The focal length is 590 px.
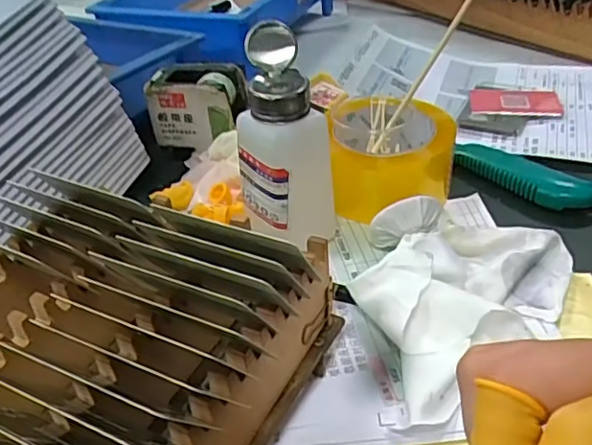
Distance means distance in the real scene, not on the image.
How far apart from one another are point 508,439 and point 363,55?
1.683 ft

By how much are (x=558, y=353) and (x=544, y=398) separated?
1.5 centimetres

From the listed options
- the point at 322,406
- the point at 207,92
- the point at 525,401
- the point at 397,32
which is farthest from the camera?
the point at 397,32

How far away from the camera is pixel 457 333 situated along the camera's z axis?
33.7cm

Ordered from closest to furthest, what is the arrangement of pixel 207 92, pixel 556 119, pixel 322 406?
1. pixel 322 406
2. pixel 207 92
3. pixel 556 119

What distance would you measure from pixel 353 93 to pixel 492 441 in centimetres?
43.9

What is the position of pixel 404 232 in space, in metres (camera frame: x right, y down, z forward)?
(0.075, 0.007, 0.406)

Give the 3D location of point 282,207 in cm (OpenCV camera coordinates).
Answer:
(-0.9, -1.0, 39.5)

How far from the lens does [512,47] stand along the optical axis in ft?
2.30

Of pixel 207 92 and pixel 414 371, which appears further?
pixel 207 92

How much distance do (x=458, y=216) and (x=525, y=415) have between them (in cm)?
31.7

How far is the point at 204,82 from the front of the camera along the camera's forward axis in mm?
501

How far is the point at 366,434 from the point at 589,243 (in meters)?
0.23

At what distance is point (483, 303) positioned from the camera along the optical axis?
330mm

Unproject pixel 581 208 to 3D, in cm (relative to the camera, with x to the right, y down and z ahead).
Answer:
(21.5, -1.0, 44.3)

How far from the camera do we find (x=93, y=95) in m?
0.46

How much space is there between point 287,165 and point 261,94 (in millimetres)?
59

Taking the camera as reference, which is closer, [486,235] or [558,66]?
[486,235]

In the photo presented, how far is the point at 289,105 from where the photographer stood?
1.219ft

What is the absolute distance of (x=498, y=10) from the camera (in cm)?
67.8

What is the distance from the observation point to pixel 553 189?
0.45 meters

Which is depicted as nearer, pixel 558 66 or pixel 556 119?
pixel 556 119

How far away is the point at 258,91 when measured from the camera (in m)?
0.37
